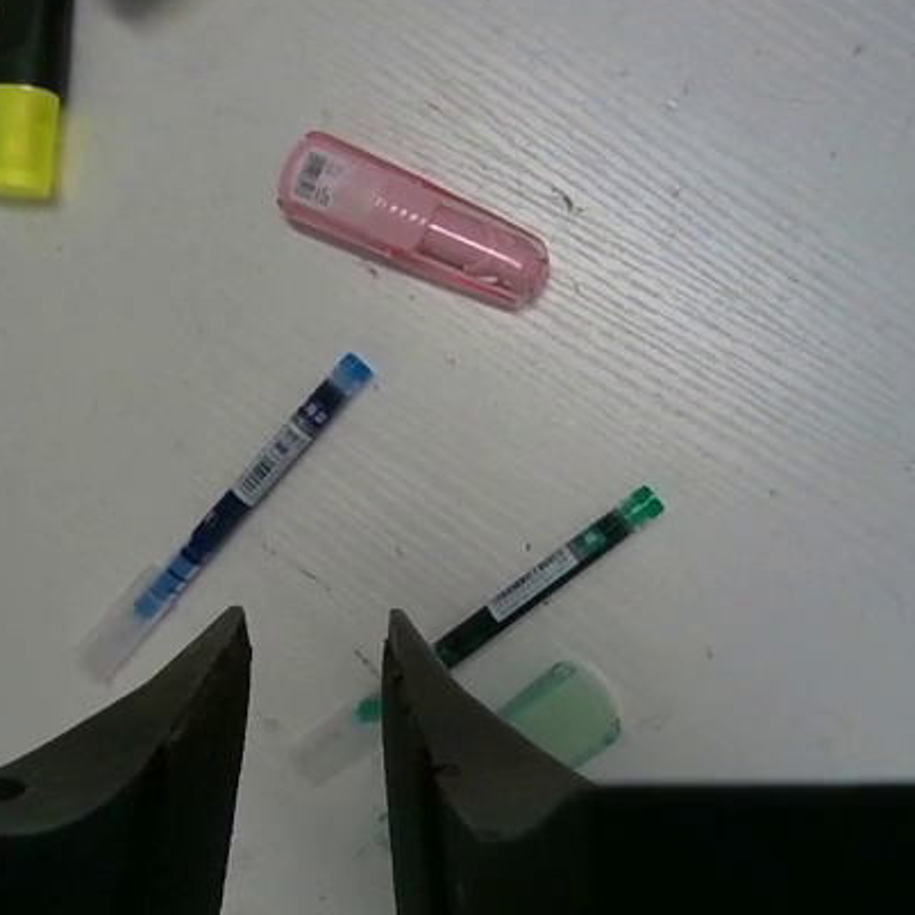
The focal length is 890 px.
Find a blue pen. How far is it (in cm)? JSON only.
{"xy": [157, 589], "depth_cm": 29.6}
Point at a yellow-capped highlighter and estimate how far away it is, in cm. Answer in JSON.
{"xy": [30, 3], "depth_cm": 28.7}
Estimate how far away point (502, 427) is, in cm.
27.1
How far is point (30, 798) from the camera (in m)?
0.074
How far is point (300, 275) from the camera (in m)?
0.283
